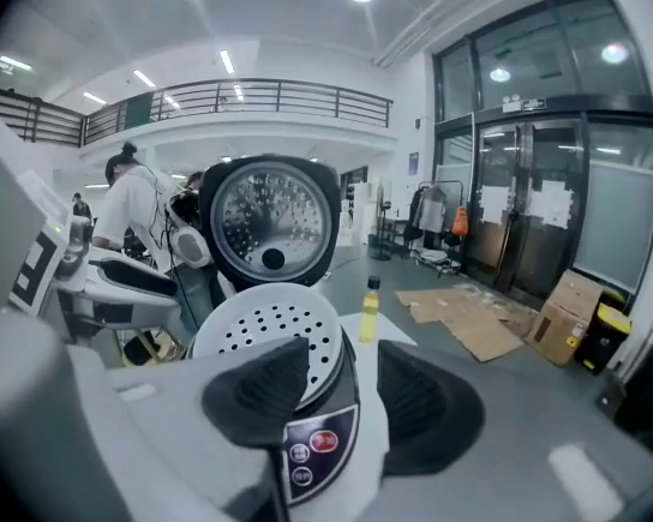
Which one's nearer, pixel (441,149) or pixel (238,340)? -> pixel (238,340)
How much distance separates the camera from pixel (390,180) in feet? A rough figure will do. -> 13
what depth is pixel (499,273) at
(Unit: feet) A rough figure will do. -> 6
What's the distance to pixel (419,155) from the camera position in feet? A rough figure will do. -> 10
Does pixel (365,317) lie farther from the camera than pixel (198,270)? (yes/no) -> no
